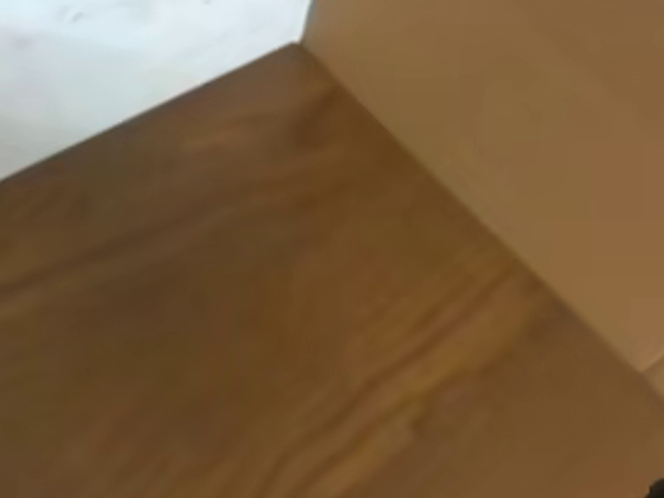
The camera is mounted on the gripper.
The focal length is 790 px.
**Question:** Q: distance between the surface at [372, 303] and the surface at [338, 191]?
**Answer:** 10.9 cm

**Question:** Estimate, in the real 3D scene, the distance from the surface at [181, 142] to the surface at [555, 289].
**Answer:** 32.9 cm

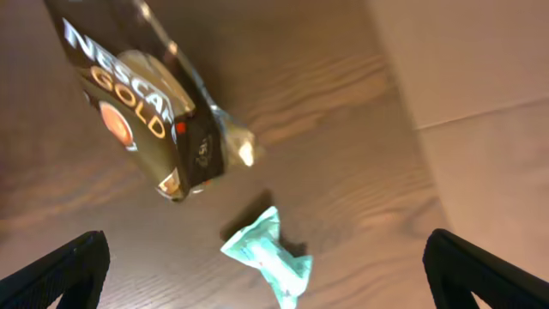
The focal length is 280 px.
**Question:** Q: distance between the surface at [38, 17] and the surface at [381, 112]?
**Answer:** 50.3 cm

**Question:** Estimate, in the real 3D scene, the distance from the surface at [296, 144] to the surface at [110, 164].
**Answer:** 25.4 cm

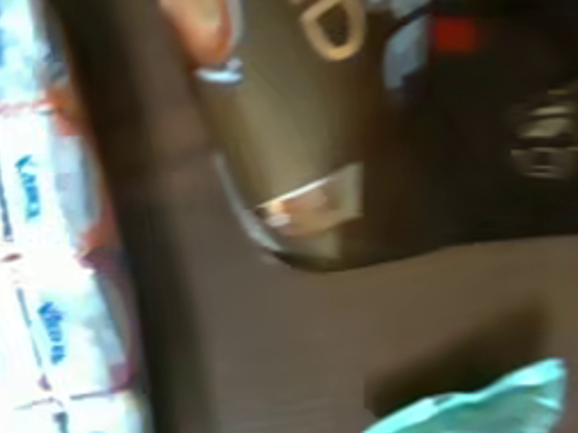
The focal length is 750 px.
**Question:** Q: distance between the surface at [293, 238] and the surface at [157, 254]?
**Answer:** 9.0 cm

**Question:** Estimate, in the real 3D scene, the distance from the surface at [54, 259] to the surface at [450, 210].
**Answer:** 15.3 cm

